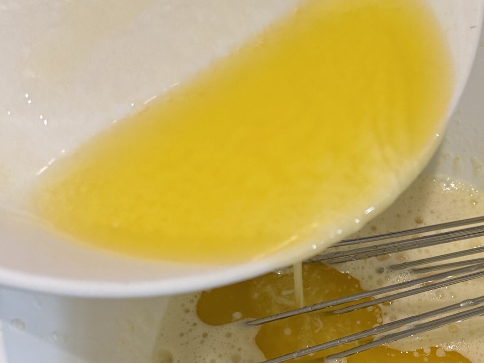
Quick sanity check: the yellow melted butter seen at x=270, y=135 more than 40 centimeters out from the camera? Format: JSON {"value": false}
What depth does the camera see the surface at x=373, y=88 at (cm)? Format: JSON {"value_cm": 31.5}
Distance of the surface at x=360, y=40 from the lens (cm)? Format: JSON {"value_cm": 32.3}
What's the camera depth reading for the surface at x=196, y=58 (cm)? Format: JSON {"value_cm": 33.4}
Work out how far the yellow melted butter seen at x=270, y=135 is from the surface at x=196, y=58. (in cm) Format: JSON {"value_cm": 4.2}
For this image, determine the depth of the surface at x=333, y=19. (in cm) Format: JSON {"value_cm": 33.0}
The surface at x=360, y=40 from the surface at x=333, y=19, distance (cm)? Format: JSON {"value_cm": 1.3}
